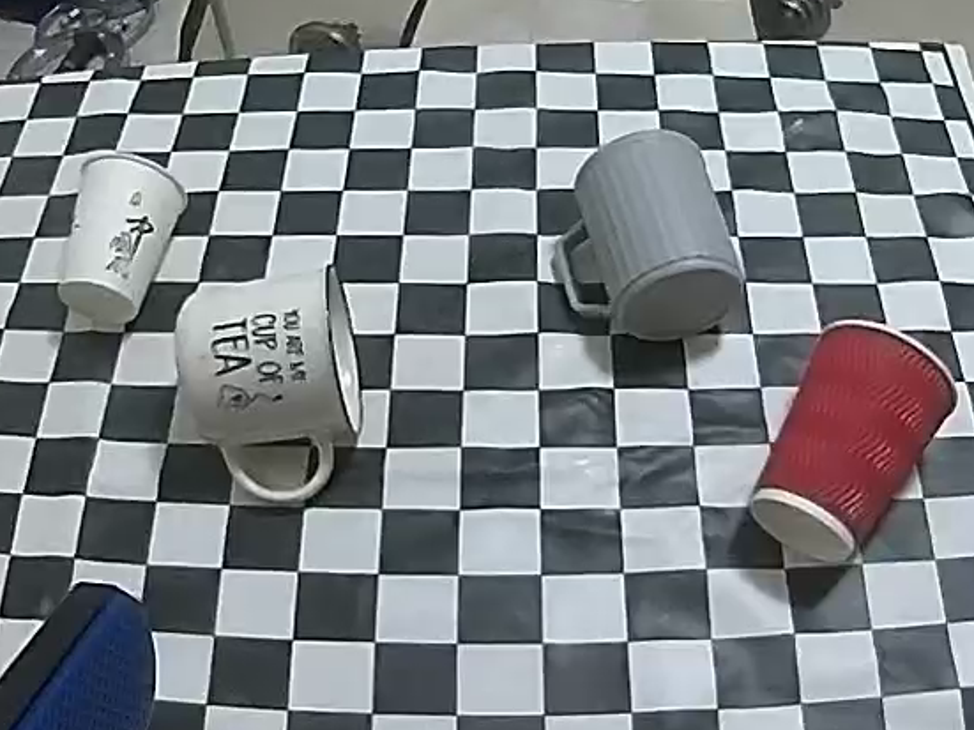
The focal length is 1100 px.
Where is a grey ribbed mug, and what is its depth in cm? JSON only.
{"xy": [654, 234], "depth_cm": 62.6}
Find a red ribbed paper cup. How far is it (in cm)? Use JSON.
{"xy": [856, 435], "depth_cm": 56.0}
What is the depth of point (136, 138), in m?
0.749
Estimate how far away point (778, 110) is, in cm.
80.2
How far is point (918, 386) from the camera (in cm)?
57.4
